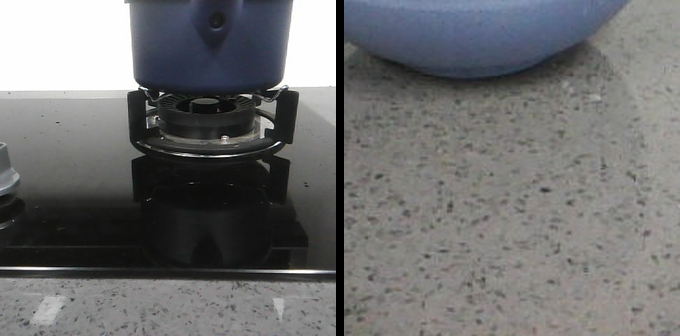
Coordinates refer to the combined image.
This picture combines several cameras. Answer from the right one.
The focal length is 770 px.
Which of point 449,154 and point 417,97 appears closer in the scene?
point 449,154

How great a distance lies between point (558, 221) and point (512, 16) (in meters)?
0.059

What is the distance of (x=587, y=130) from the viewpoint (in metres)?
0.236

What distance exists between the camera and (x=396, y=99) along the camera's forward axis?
25.4 centimetres

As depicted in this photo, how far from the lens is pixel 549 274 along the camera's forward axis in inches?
7.25

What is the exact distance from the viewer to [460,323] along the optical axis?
0.564 feet

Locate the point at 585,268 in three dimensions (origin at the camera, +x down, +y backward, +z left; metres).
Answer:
(0.024, -0.185, -0.018)

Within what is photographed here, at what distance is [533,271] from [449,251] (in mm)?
22

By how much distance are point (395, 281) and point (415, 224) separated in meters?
0.022

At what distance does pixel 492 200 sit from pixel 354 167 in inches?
1.68

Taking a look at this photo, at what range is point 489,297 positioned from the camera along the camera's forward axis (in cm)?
17.8

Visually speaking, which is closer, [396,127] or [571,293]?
[571,293]

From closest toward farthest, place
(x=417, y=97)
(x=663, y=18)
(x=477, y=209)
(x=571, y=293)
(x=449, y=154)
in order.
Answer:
(x=571, y=293), (x=477, y=209), (x=449, y=154), (x=417, y=97), (x=663, y=18)

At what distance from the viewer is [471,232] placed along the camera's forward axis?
0.197 meters

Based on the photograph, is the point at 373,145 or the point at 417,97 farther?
the point at 417,97

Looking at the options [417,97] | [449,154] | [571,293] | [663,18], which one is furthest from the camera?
[663,18]

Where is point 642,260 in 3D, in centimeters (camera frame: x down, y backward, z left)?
(2.3, -18.8, -3.2)

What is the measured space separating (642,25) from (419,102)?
3.80 inches

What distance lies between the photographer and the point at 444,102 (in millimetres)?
251

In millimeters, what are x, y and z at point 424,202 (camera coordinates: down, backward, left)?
(9, -208, 24)

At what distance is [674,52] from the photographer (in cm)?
27.7

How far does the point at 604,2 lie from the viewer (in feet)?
0.755
